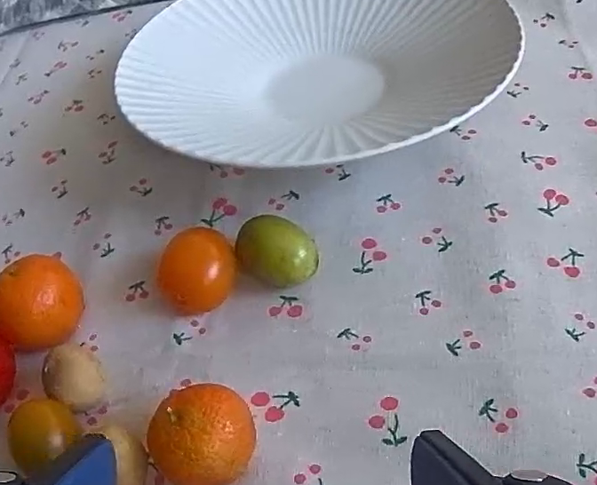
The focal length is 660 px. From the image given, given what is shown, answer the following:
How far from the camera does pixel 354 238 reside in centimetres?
28.9

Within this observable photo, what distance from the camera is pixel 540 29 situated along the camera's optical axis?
0.384 metres

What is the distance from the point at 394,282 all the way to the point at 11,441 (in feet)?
0.533

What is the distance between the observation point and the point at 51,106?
16.26 inches

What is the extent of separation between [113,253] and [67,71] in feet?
0.660

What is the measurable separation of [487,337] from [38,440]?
16.9 centimetres

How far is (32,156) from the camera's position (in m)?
0.378

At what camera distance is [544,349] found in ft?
0.761

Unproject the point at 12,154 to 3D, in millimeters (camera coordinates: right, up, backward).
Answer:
(-178, 57, -385)

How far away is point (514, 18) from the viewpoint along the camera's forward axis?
0.318 metres

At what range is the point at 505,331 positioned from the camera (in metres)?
0.240

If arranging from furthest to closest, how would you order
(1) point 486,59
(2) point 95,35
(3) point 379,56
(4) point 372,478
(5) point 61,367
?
(2) point 95,35 > (3) point 379,56 > (1) point 486,59 > (5) point 61,367 > (4) point 372,478

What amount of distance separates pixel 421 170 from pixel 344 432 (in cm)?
14.0

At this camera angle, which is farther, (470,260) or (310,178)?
(310,178)

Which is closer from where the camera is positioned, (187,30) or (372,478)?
(372,478)

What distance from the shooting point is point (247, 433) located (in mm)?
210

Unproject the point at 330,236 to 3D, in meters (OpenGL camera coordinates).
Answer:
(0.014, 0.003, -0.291)

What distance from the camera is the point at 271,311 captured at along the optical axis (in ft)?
0.880

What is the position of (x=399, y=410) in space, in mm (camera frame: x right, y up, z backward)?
(36, -59, -226)

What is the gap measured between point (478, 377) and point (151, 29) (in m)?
0.270

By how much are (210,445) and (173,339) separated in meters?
0.070

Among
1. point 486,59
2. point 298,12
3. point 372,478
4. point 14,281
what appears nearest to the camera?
point 372,478
